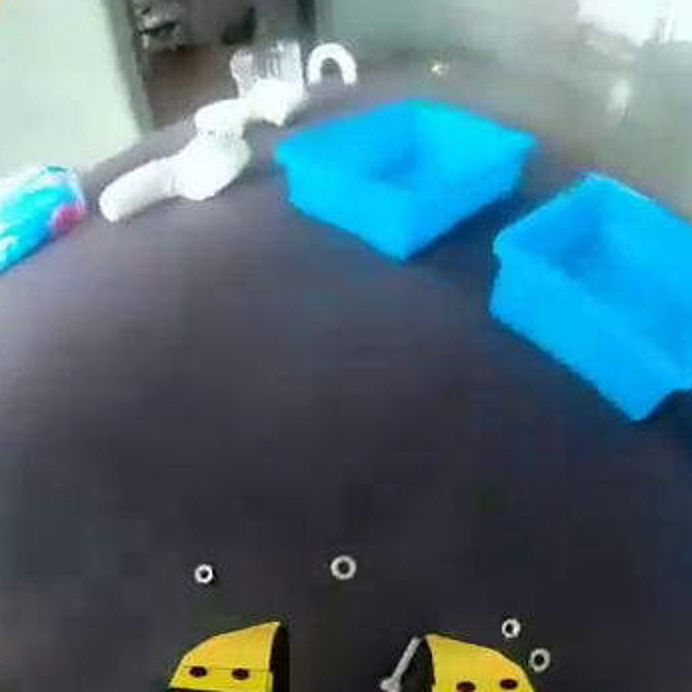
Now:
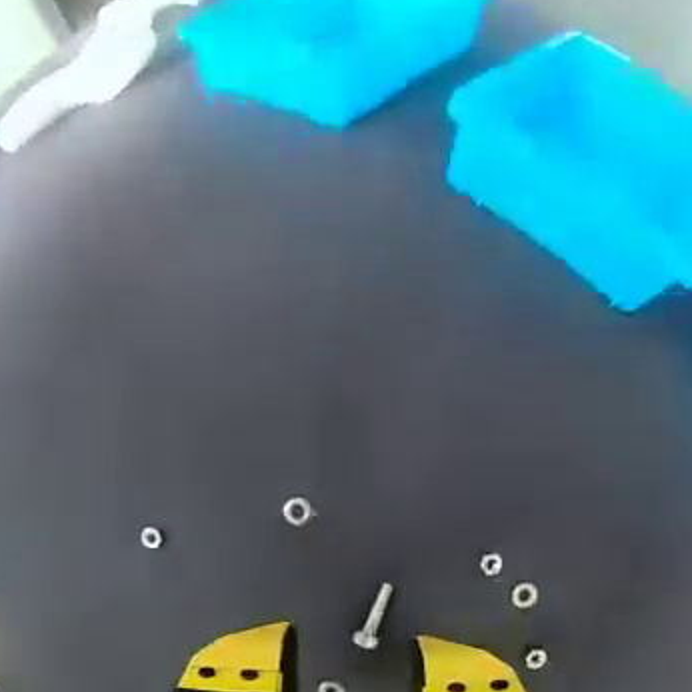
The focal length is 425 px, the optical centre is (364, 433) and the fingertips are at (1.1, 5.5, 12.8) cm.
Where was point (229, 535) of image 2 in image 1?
[276, 580]
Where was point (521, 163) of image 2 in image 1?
[549, 294]
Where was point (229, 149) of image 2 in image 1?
[308, 262]
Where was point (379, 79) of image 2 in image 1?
[435, 219]
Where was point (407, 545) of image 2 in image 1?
[434, 603]
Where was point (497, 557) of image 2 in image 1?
[515, 621]
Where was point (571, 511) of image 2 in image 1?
[582, 584]
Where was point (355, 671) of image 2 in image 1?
out of view
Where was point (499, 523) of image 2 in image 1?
[517, 590]
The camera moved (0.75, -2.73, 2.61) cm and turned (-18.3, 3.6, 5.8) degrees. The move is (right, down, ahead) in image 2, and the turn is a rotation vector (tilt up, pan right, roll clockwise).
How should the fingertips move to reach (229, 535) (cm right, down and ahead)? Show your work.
Same point in image 1: (276, 580)
Lens distortion: small
Corrected for the turn = (276, 580) rotated by (18.3, -3.6, -5.8) degrees = (262, 449)
Parallax in y = 449 - 535 = -86 px
Pixels from centre = 449 - 433 = 16 px
Depth = (focal length * move down - pixels from centre * move ahead) / parallax = (425 * (-2.73) - 16 * 2.61) / (-86) = (-1160.25 - 41.76) / (-86) = -1202.01 / (-86) = 14.0 cm
Right of the camera: about -4.7 cm
Down from the camera: about 3.5 cm
From the fingertips = (right, down, depth) - fingertips = (-4.7, 3.5, 14.0) - (1.1, 5.5, 12.8) = (-5.8, -2.0, 1.2) cm
If I closed now, would that point be between the fingertips? no
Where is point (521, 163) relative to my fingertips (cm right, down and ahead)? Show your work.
Same point in image 1: (549, 294)
Lens distortion: too large to triangulate
Estimated depth: about 13.5 cm
Right of the camera: about 6.2 cm
Down from the camera: about -10.8 cm
From the fingertips = (right, down, depth) - fingertips = (6.2, -10.8, 13.5) - (1.1, 5.5, 12.8) = (5.1, -16.3, 0.7) cm
If I closed now, would that point be between the fingertips? no
